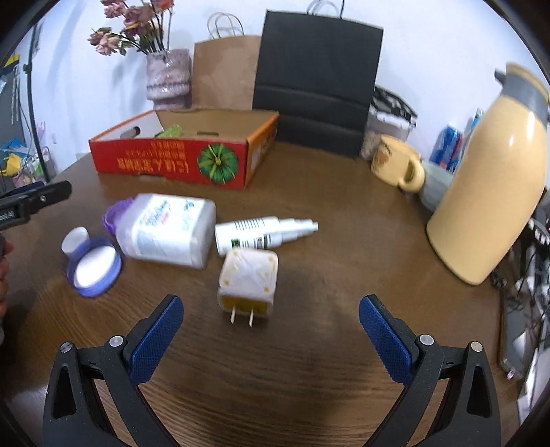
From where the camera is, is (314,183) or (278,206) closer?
(278,206)

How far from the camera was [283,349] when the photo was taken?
13.6 centimetres

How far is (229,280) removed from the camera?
139 millimetres

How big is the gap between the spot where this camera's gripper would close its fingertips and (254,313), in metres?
0.03

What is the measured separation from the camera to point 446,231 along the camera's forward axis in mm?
208

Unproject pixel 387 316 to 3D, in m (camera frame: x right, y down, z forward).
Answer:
(0.052, 0.038, 0.080)

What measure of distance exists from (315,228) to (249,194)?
4.34 inches

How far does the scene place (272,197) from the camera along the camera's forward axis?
273 millimetres

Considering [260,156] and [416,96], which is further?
[416,96]

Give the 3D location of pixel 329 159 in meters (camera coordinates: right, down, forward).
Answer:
(0.116, -0.151, 0.401)

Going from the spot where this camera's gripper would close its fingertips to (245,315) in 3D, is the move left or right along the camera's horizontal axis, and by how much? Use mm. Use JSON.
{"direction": "left", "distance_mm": 21}

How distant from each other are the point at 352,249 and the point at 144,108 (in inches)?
31.00

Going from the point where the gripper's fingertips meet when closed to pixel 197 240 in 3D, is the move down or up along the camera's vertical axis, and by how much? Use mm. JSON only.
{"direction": "up", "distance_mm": 31}

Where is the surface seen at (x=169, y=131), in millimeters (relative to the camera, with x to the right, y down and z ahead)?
(-224, -220, 381)

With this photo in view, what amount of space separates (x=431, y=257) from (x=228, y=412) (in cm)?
28.1

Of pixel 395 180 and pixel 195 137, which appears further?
pixel 195 137

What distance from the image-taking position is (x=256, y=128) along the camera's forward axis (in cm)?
41.5

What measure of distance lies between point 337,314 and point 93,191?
39.0cm

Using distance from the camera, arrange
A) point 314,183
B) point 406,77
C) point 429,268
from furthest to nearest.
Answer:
point 406,77
point 314,183
point 429,268

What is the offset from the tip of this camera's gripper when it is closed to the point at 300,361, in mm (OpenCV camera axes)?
(19, 55, 0)

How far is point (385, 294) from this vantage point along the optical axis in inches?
6.97

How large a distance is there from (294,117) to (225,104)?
0.18 metres

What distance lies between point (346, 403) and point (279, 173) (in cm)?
31.0

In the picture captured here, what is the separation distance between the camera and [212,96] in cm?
44.4

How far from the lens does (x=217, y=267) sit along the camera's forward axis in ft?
0.60

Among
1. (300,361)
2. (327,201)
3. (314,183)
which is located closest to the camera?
(300,361)

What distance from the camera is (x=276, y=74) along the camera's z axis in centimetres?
34.8
